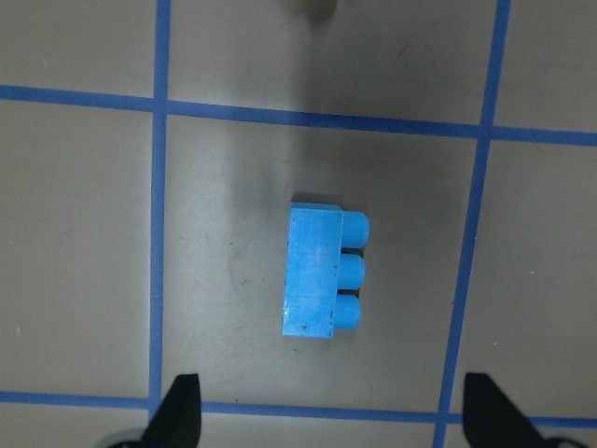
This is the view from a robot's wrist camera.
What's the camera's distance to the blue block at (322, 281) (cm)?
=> 31.0 cm
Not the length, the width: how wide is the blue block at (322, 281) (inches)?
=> 2.3 in
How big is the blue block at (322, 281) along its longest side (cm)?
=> 9.7 cm
